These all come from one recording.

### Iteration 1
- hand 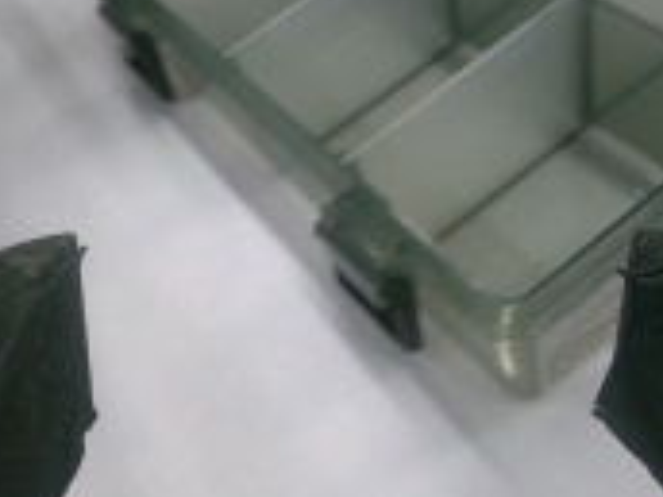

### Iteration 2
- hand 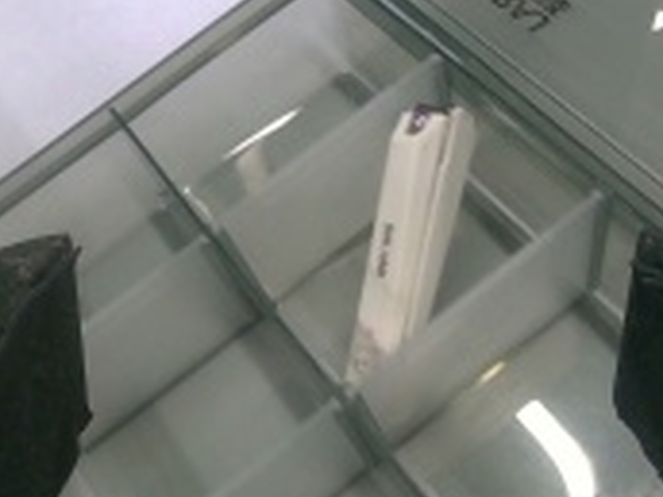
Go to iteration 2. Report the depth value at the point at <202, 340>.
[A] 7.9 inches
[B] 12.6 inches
[A] 7.9 inches

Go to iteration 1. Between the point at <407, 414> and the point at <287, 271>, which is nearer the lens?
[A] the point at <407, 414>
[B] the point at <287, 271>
[A] the point at <407, 414>

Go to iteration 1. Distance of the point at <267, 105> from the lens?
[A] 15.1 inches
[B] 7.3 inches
[B] 7.3 inches

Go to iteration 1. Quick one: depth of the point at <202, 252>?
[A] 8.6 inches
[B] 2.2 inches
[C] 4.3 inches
[A] 8.6 inches

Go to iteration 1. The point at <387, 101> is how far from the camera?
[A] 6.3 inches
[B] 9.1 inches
[B] 9.1 inches

